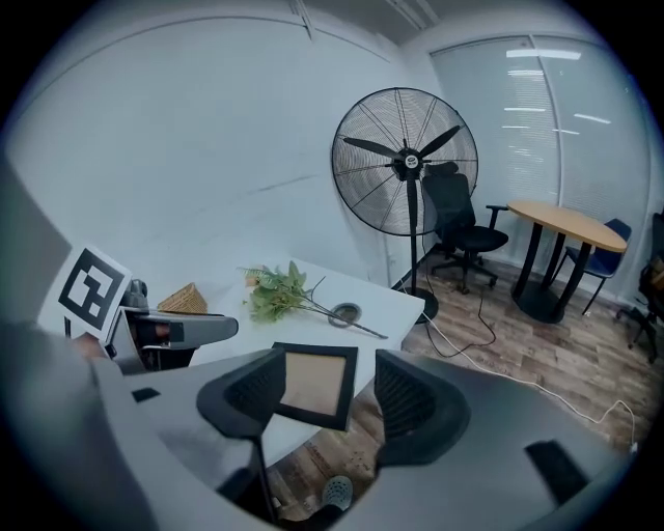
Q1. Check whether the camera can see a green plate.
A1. Nope.

Q2. Can you tell me whether the spot at (294, 326) or the spot at (259, 205) is closer to the camera? Use a full sentence.
A2. Measured from the camera, the closer of the spot at (294, 326) and the spot at (259, 205) is the spot at (294, 326).

